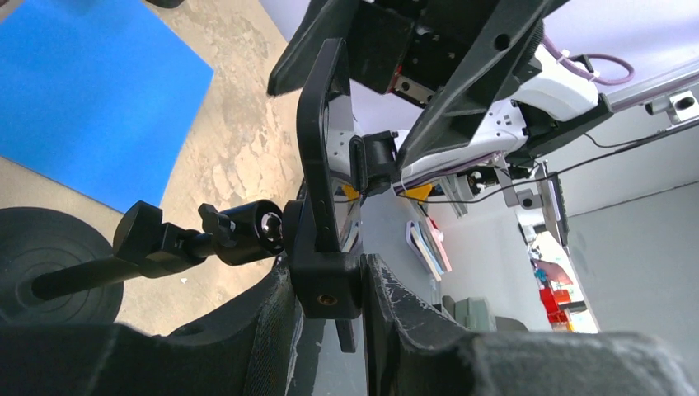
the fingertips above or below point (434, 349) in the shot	above
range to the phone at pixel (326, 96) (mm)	108
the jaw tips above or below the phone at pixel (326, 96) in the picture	below
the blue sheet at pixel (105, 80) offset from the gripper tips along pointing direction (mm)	225
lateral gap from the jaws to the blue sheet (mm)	226 left
